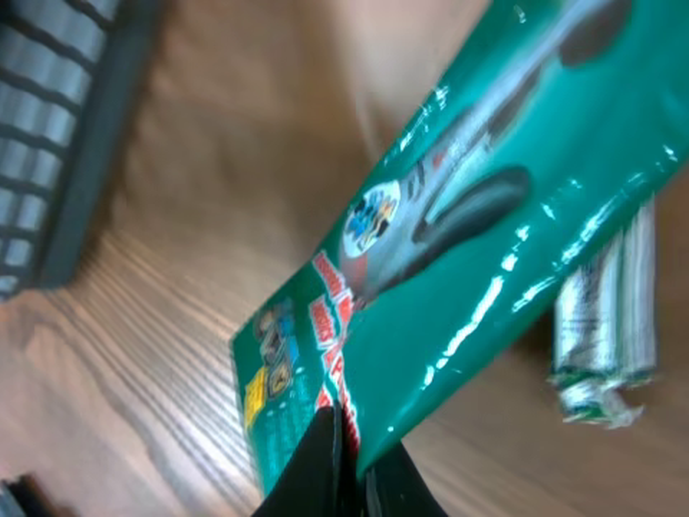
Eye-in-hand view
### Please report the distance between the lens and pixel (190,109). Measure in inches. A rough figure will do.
14 in.

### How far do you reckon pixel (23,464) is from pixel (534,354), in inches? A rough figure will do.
17 in.

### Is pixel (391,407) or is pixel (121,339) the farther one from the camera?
Pixel (121,339).

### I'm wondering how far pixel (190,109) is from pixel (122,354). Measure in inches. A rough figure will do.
8 in.

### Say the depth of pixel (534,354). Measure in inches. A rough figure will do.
8 in.

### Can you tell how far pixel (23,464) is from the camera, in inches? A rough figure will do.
16 in.

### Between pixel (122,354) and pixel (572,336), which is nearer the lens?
Pixel (572,336).

